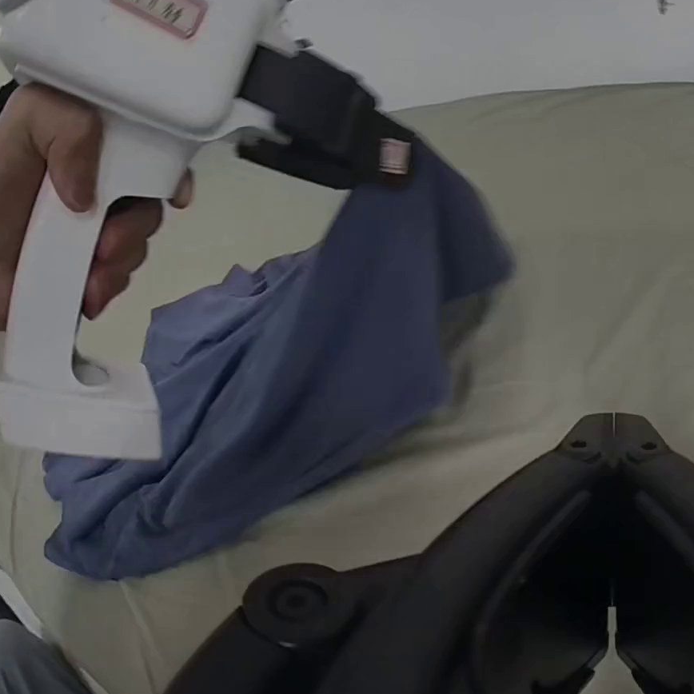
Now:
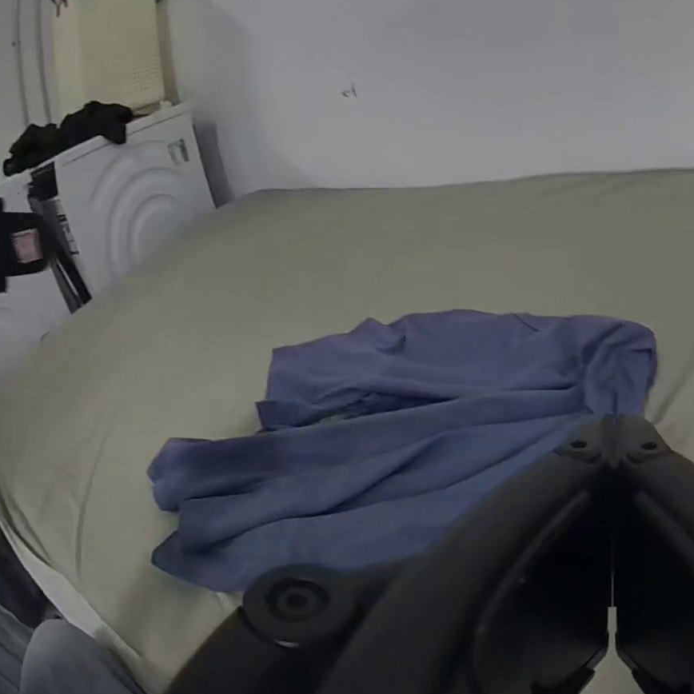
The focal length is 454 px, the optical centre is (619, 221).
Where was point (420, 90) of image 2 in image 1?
[356, 13]
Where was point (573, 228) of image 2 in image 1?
[514, 146]
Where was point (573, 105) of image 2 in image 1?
[520, 20]
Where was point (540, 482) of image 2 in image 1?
on the gripper
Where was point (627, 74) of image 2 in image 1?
out of view
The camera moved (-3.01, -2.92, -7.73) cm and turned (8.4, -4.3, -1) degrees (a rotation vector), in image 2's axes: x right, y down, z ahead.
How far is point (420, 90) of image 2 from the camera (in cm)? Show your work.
Same point in image 1: (356, 13)
Lens distortion: too large to triangulate
Depth by eye: about 110.8 cm
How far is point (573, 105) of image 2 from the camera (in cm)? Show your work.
Same point in image 1: (520, 20)
Lens distortion: too large to triangulate
Depth by eye: about 112.7 cm
